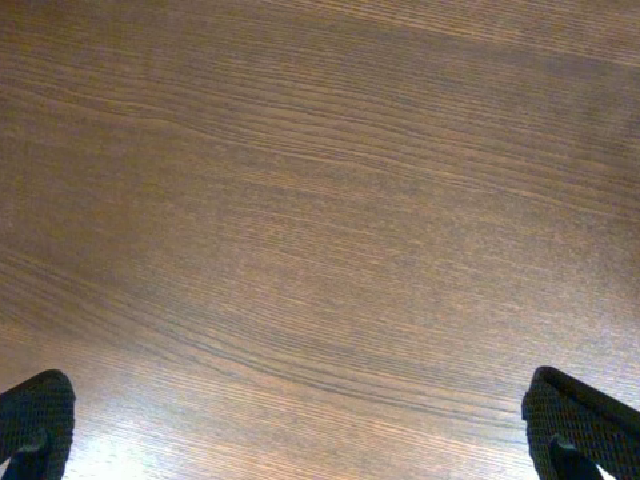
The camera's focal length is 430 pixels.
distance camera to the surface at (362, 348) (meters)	0.313
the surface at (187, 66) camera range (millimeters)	323
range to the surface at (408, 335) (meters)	0.310
